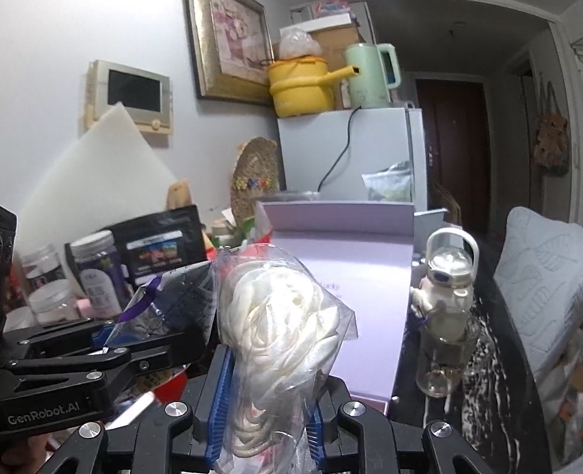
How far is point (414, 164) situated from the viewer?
2.924ft

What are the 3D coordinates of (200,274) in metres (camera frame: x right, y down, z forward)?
(-0.047, 0.019, 0.145)

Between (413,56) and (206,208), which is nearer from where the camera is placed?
(206,208)

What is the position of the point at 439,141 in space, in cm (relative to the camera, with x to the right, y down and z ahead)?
(188.4, -126.5, 324.7)

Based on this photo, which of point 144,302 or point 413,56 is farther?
point 413,56

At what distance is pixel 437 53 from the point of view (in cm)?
225.1

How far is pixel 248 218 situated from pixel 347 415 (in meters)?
0.64

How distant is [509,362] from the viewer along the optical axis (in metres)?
0.36

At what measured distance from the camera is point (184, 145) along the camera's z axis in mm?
695

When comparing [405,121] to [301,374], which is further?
[405,121]

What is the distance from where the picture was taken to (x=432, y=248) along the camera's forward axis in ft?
1.46

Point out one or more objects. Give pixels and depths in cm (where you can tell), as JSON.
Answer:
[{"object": "fridge", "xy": [346, 156], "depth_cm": 95.9}, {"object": "white water bottle", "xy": [446, 284]}, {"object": "glass", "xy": [441, 355]}]

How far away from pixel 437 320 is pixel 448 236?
13.5 centimetres

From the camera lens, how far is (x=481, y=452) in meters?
0.23

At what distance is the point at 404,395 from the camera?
13.87 inches

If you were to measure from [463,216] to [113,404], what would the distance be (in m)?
4.04

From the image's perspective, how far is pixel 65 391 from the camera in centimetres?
7.0

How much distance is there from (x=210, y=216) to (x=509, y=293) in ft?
2.71
